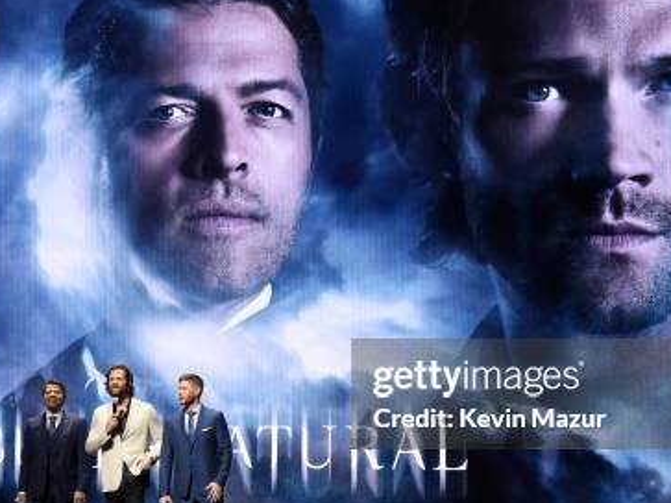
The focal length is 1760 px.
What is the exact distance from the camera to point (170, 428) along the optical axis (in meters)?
9.55

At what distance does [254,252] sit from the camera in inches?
425

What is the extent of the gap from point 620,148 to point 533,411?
63.1 inches

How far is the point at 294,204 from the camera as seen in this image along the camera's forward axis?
1075cm

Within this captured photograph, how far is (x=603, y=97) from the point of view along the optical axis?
10.2 metres

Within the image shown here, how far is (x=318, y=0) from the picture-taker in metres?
10.8

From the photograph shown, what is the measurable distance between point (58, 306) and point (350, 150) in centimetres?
209

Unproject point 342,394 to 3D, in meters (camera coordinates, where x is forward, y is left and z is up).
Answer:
(10.64, -0.04, -0.87)

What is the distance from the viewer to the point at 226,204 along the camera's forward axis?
35.4 feet

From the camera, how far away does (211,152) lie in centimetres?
1078

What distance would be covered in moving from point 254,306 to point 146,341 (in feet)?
2.32

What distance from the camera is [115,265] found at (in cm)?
1095

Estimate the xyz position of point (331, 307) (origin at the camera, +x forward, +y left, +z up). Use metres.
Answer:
(10.68, 0.02, -0.34)

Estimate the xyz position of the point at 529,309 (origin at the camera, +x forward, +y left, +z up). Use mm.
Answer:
(10393, -1138, -342)

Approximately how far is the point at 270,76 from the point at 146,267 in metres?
1.41

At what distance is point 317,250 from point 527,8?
191 centimetres

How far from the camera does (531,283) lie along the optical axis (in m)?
10.4

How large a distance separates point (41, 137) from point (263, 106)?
57.7 inches
